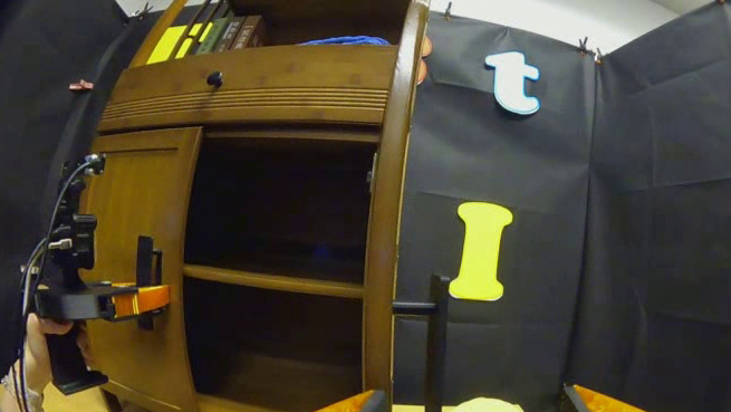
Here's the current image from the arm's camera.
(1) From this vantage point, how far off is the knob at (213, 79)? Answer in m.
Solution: 0.500 m
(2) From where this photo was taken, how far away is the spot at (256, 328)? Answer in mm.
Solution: 849 mm
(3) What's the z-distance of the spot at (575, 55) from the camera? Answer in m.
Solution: 1.097 m
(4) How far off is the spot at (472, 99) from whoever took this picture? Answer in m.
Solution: 1.095 m
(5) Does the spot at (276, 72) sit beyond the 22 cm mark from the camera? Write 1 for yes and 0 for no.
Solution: 1
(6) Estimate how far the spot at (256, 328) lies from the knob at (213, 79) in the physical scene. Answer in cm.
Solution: 66.4 cm
